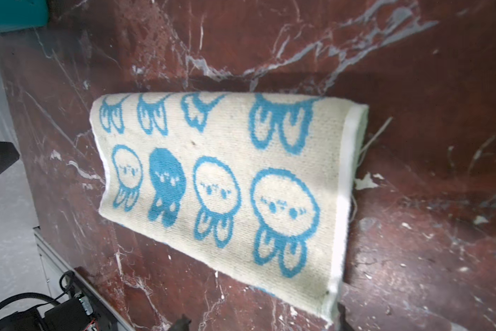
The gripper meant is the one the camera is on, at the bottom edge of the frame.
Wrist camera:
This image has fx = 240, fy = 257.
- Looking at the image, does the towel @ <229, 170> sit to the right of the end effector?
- no
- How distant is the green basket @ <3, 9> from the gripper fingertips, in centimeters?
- ~39.6 centimeters
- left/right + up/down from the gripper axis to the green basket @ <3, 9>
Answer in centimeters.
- 27.1 centimeters to the left and 13.8 centimeters up
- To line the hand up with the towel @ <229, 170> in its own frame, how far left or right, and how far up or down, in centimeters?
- 1.7 centimeters to the left and 2.6 centimeters up
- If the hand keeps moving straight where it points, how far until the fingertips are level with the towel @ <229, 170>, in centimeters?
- ~9.2 centimeters
